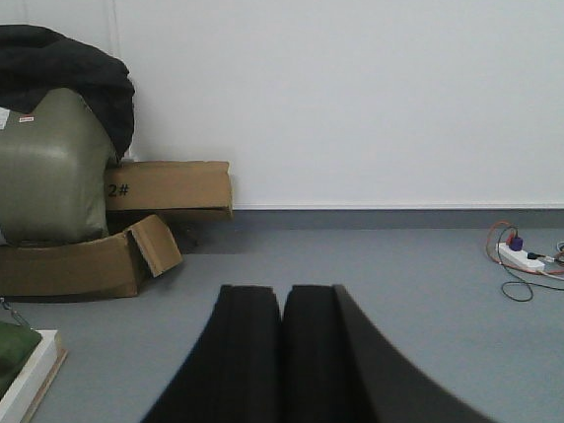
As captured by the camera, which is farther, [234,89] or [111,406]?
[234,89]

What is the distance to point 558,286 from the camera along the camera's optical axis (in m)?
1.850

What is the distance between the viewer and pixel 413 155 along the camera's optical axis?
2.150 meters

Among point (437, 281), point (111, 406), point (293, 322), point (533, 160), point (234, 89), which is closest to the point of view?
point (293, 322)

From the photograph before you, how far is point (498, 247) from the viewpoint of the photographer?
6.813ft

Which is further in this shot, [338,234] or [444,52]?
[338,234]

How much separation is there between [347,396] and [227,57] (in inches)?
79.26

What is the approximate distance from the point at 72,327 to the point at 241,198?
896mm

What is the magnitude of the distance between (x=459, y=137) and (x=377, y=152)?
1.176 ft

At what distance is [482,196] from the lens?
2.235 meters

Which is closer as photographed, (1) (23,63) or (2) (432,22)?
(1) (23,63)

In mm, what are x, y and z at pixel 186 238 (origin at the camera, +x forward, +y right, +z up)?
(2168, -419, -117)

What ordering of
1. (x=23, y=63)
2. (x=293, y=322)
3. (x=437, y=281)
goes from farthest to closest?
(x=437, y=281)
(x=23, y=63)
(x=293, y=322)

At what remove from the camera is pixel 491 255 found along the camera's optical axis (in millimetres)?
2058

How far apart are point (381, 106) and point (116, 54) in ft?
3.638

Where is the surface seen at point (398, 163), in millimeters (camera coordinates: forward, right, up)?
(2164, 517, 215)

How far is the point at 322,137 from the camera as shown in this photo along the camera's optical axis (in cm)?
211.2

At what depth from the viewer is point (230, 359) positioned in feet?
0.305

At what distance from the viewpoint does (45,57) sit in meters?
1.702

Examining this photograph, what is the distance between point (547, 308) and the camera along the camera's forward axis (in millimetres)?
1724

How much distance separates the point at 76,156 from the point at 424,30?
4.597 ft

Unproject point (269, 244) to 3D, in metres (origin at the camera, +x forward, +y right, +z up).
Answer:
(2.152, -0.054, -0.143)

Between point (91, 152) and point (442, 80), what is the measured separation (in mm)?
1407
